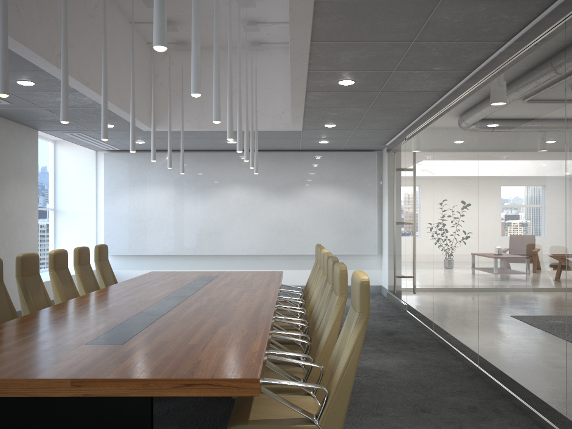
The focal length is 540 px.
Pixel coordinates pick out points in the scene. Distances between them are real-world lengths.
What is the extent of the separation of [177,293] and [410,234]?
490 centimetres

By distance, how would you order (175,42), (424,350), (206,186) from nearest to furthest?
1. (424,350)
2. (175,42)
3. (206,186)

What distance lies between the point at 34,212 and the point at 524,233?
864 centimetres

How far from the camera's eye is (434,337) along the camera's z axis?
8.08 metres

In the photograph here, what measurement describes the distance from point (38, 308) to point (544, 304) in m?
5.28

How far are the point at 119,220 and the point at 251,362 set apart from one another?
414 inches

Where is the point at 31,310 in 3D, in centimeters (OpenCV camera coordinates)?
(-282, 106, 599)

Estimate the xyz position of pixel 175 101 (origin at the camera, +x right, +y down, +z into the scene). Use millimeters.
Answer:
(-2056, -2107, 10079)

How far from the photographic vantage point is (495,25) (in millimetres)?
4782

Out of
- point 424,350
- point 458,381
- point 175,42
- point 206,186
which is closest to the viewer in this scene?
point 458,381

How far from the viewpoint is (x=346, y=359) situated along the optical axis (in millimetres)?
3537

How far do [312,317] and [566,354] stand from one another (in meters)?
2.60

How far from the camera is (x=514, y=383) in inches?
203

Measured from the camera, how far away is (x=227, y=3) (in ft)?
26.3

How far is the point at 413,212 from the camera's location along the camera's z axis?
31.5 feet

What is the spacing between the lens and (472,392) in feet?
18.0

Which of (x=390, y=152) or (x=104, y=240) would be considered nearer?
(x=390, y=152)

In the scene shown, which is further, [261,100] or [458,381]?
[261,100]

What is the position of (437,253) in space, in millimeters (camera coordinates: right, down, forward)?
(2243, 570, 7919)

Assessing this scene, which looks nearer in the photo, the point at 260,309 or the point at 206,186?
the point at 260,309

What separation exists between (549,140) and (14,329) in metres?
4.65

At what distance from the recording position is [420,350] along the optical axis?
7288 millimetres

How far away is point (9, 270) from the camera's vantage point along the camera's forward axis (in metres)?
9.23
